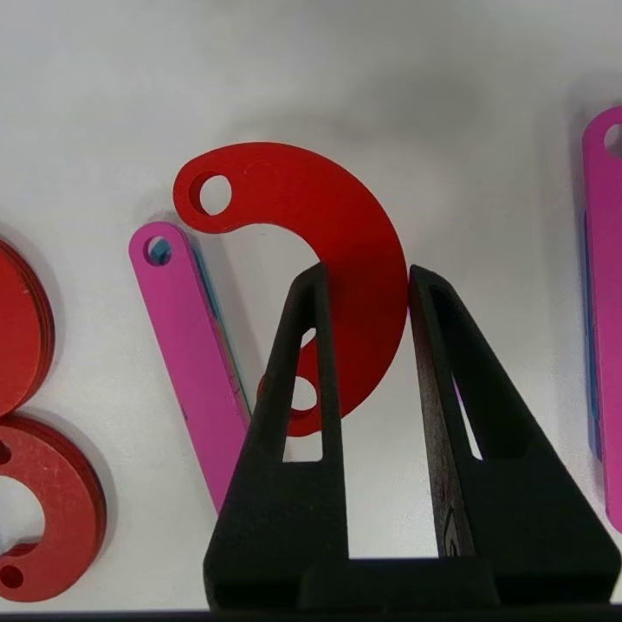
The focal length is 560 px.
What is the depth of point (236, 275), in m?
0.188
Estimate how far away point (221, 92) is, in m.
0.178
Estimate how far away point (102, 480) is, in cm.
20.7
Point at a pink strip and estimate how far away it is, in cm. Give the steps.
Position in the image: (190, 347)
Endpoints: (168, 371), (228, 351)
Apparent span = √((228 - 168)² + (371 - 351)²) = 63 px
Actual span ≈ 2.2 cm
Distance = focal length · actual span / apparent span = 560 · 2.2 / 63 = 19.6 cm
